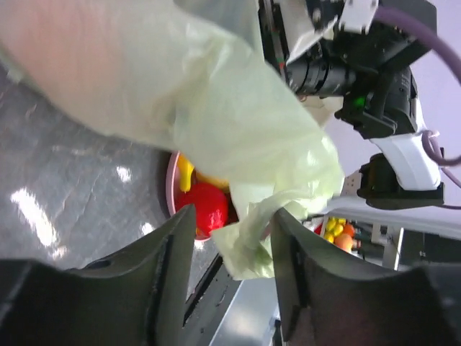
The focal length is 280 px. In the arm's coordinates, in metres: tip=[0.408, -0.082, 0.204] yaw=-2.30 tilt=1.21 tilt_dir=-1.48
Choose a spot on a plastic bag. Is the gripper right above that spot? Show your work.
Plastic bag: pixel (146, 72)
Going straight down, the gripper lands at: (36, 181)
Gap right in the image ≈ 0.020 m
Gap up in the image ≈ 0.082 m
Image right, in the arm's axes = (cos(yaw), sin(yaw)) = (cos(-2.30), sin(-2.30)) = (-0.666, -0.746)
Image up, in the arm's axes = (-sin(yaw), cos(yaw)) = (0.746, -0.666)
Move = gap right × image right + gap up × image up = 0.020 × (-0.666, -0.746) + 0.082 × (0.746, -0.666) = (0.048, -0.070) m
Target = tip + move = (0.408, -0.082) + (0.048, -0.070) = (0.456, -0.152) m
Distance to move = √(0.048² + (-0.070)²) = 0.085 m
Lined up (within 0.02 m)? 0.085 ≥ 0.02, so no
